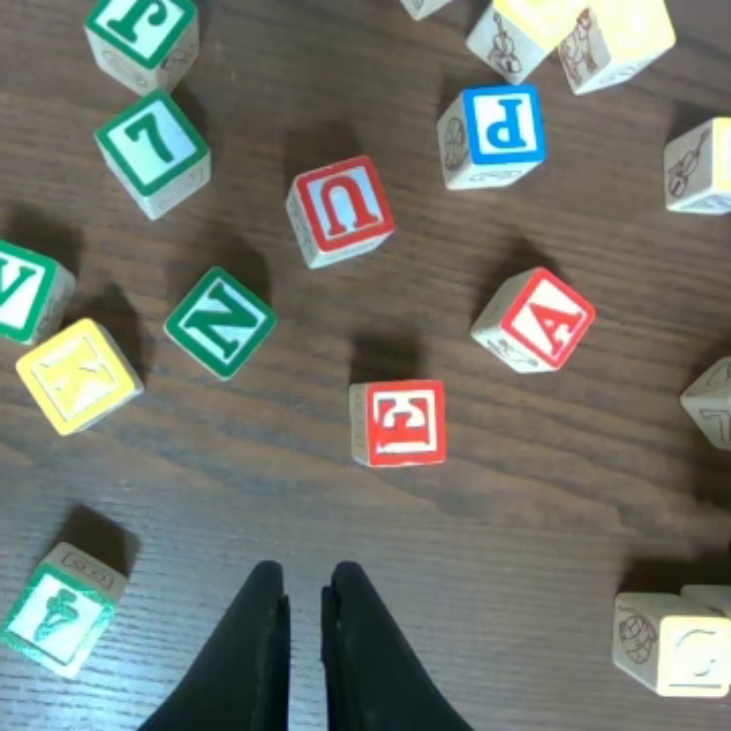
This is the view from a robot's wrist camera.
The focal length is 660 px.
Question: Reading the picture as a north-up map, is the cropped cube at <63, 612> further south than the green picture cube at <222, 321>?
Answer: yes

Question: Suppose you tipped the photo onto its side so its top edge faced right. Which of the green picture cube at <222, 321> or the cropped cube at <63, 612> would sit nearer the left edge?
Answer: the cropped cube

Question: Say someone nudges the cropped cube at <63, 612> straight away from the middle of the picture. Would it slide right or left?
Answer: left

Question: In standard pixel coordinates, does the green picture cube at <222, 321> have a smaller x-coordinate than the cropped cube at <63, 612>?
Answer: no

